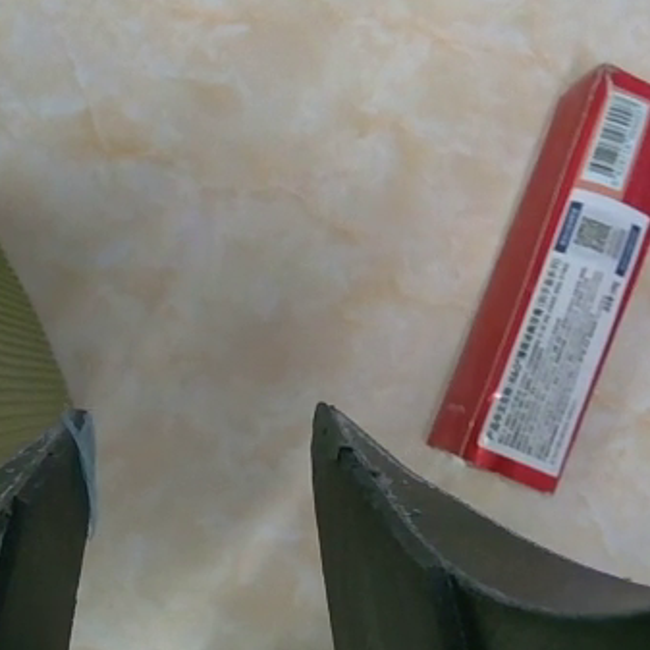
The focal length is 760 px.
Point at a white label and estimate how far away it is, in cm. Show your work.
Position in the image: (600, 232)
Edge pixels: (516, 460), (613, 201)
Apparent size = sqrt((613 - 516)^2 + (460 - 201)^2) = 277 px
Real size ≈ 11.9 cm
Distance = focal length * real size / apparent size = 760 * 11.9 / 277 = 32.6 cm
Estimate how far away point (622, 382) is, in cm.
36.3
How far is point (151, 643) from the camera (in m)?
0.373
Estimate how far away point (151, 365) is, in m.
0.382
